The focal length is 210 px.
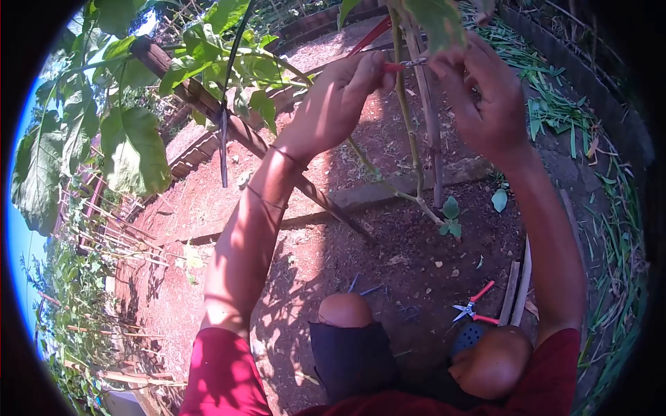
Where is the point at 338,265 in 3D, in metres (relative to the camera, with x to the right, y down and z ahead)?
(0.010, 0.196, 0.801)

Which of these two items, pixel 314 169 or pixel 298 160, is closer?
pixel 298 160

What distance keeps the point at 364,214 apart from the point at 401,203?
0.148m

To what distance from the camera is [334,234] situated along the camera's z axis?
2.782ft

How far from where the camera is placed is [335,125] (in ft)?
0.586

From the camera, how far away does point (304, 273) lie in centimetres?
84.8

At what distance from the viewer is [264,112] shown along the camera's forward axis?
370 mm

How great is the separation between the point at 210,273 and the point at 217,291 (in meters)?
0.025

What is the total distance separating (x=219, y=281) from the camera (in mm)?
227

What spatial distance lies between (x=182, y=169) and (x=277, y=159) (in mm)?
2371

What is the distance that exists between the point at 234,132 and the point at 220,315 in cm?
25.3

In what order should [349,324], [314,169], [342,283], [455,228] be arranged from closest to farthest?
1. [349,324]
2. [455,228]
3. [342,283]
4. [314,169]

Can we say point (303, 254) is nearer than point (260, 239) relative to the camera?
No

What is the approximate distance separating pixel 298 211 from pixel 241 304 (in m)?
0.633

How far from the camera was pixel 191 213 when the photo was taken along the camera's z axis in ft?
5.318

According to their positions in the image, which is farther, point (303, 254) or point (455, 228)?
point (303, 254)

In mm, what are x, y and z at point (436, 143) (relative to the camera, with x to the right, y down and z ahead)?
(209, -146, 391)

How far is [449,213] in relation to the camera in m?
0.484

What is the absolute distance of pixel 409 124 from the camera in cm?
30.6

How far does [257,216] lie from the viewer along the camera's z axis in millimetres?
215

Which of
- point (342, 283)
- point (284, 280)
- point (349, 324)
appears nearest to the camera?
point (349, 324)

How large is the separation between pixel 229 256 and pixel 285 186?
10.6 cm

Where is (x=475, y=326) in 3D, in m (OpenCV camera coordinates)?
(0.444, 0.359, 0.498)
